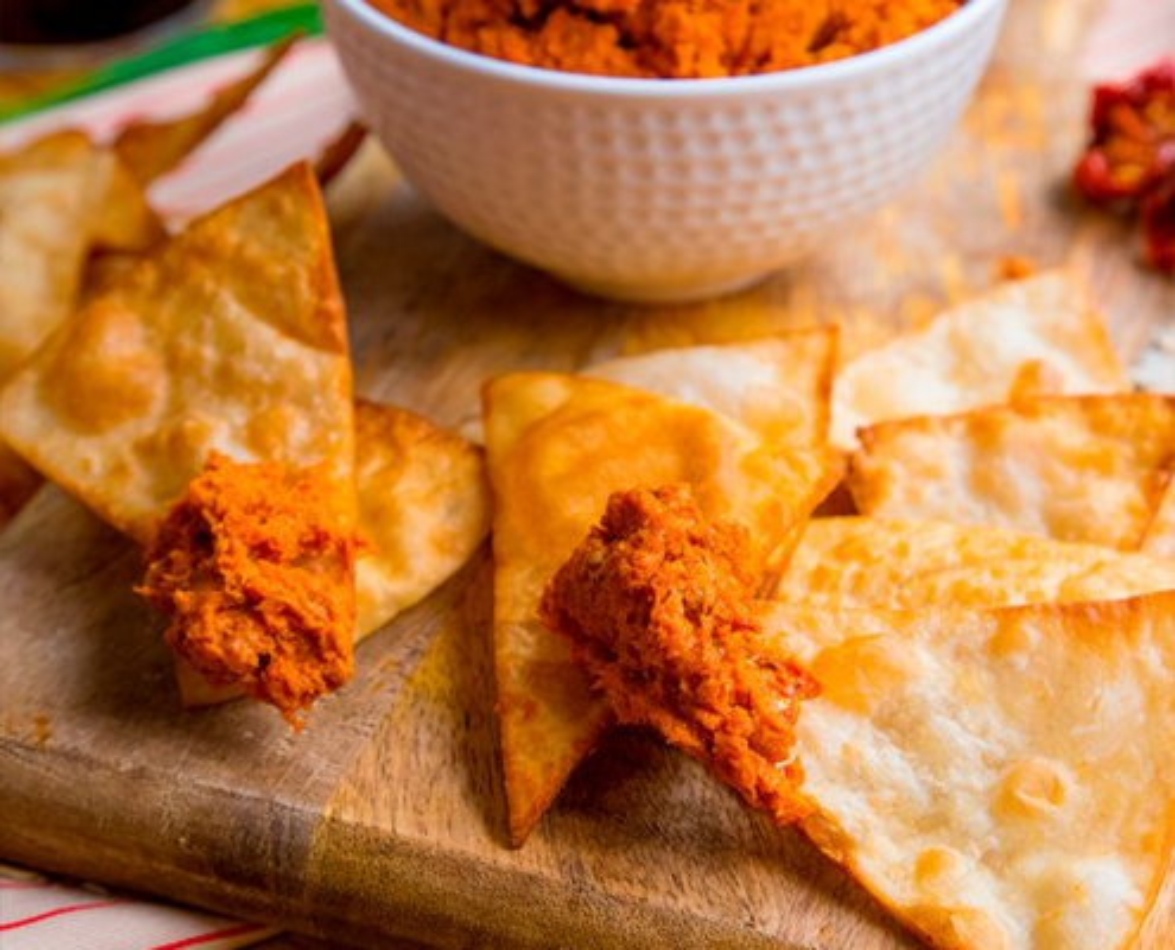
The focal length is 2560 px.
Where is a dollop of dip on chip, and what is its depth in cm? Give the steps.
Position in the image: (684, 642)
Opposite edges: (604, 514), (798, 818)
Size in the image = sqrt((798 - 604)^2 + (818 - 514)^2) = 361 px
Actual size: about 5.6 cm
Distance = focal length * actual size / size in the image = 2560 * 5.6 / 361 = 39.7 cm
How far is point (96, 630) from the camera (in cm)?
44.8
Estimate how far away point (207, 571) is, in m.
0.416
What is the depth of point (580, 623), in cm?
40.7
